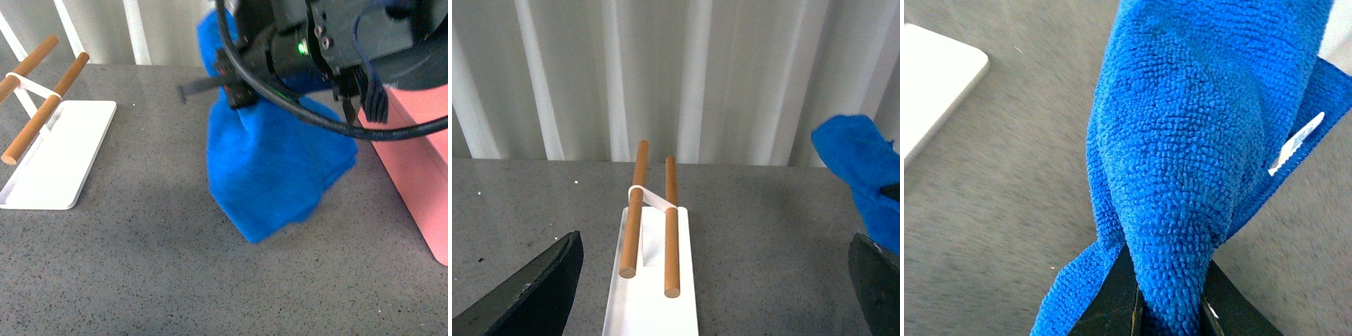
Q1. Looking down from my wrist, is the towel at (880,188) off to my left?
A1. No.

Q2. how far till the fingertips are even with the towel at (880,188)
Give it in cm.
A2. 18.8 centimeters.

